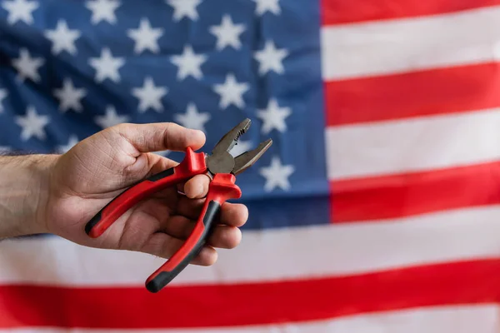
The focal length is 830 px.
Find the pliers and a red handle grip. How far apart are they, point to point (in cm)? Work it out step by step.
Pliers: at (183, 173), depth ≈ 68.4 cm
Red handle grip: at (145, 191), depth ≈ 68.2 cm
Offset across the image ≈ 3.5 cm
Depth offset = 68.4 - 68.2 = 0.2 cm
Distance = √(offset across the image² + depth offset²) = √(3.5² + 0.2²) = 3.5 cm
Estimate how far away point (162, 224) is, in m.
0.740
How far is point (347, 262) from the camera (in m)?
0.837
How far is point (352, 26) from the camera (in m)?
0.835
